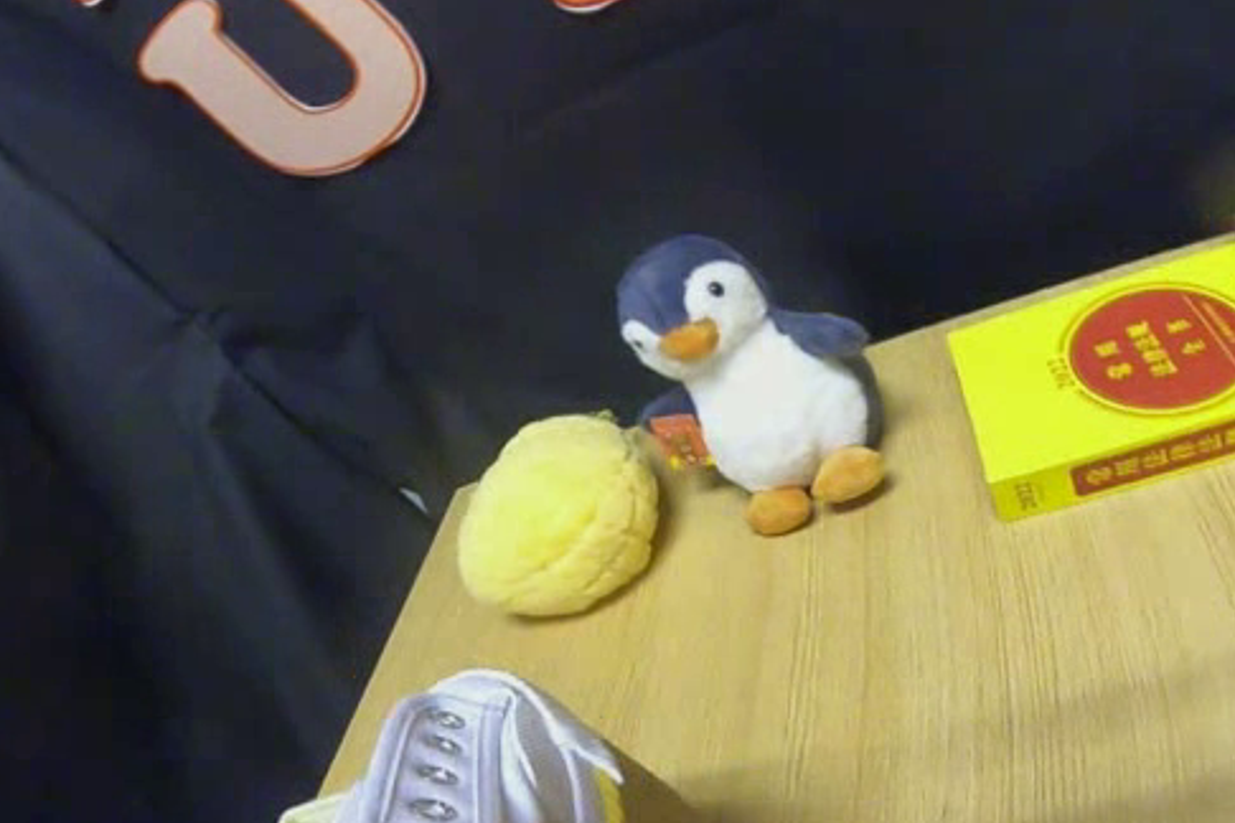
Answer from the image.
If someone blew on the yellow book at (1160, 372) from the side facing away from the middle of the photo, which way would it drift in the image, left or right?
Options: left | right
left
Going left to right through the image, is the yellow book the first of the penguin toy and the yellow book you would count?
Options: yes | no
no
Filling the blank in 'the penguin toy is to the ___ of the yellow plush', which word makes it true, left or right?
Options: right | left
right
If the camera were focused on the yellow plush, would switching to the yellow book mean focusing farther away?
Options: no | yes
no
Suppose a sound pulse were emitted from the camera. Which would it hit later, the yellow book or the yellow plush?
Options: the yellow book | the yellow plush
the yellow plush
